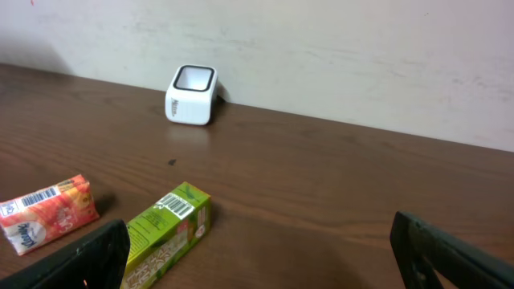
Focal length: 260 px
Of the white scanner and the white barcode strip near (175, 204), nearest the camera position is the white barcode strip.
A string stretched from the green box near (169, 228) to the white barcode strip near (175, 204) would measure 3 cm.
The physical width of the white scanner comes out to 9 cm.
